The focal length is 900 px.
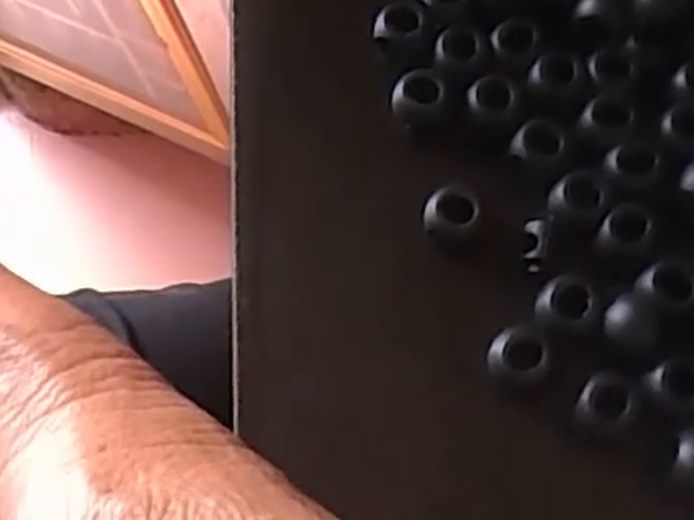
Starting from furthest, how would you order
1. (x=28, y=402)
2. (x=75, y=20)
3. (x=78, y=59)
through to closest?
1. (x=78, y=59)
2. (x=75, y=20)
3. (x=28, y=402)

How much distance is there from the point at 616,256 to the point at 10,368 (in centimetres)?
13.0

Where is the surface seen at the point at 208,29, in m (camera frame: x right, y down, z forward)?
(-0.103, -0.171, 0.684)

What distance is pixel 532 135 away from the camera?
214 millimetres

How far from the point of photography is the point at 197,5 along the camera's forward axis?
652 mm

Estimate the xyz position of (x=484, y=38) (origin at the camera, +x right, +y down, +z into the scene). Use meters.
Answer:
(0.034, -0.055, 0.223)

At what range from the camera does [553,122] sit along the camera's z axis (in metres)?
0.214

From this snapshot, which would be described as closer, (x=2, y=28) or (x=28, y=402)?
(x=28, y=402)

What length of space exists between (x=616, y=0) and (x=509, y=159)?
4.8cm

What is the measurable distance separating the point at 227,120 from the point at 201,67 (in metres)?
0.101

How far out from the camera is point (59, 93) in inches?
40.64

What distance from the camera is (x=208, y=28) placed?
68.2cm

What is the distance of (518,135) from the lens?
0.215 metres

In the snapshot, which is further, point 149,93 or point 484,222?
point 149,93

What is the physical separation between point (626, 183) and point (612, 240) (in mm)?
15

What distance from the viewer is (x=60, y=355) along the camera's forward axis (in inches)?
6.80

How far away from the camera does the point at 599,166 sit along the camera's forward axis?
21.0cm

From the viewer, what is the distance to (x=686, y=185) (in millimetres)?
205

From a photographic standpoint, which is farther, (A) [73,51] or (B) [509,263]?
(A) [73,51]

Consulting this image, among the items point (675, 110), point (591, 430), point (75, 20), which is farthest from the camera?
point (75, 20)

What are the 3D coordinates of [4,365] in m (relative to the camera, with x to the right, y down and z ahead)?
(-0.064, 0.020, 0.171)

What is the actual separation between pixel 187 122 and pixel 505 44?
27.33 inches

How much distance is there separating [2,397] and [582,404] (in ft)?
0.384
